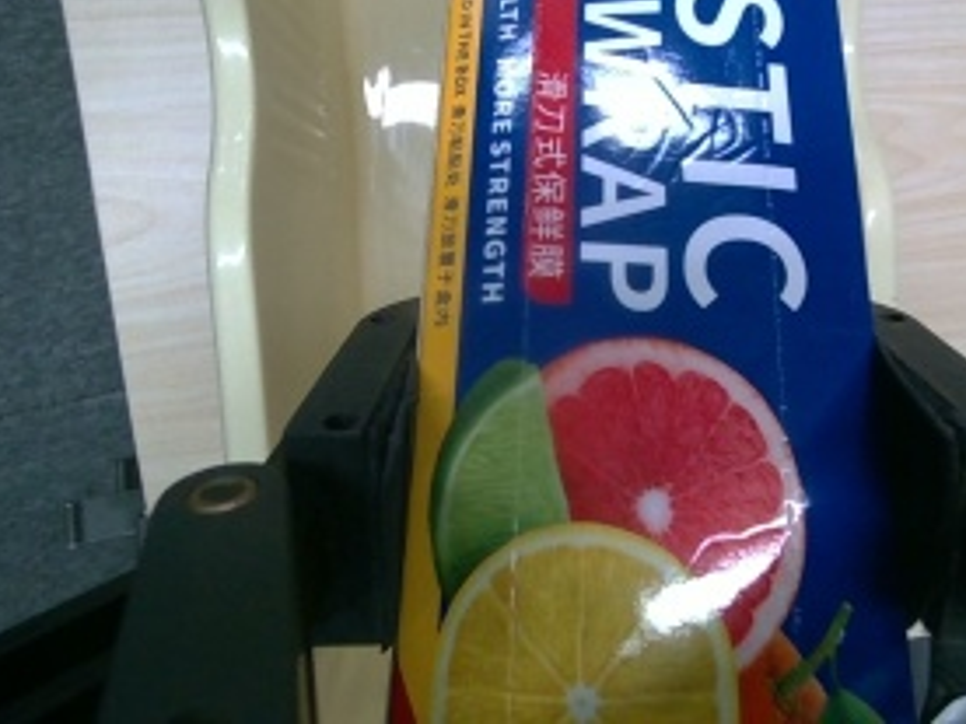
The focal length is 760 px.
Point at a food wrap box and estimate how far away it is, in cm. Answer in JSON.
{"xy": [649, 550], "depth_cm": 7.7}
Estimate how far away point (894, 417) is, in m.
0.084
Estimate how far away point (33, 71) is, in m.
0.930
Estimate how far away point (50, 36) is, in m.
0.930
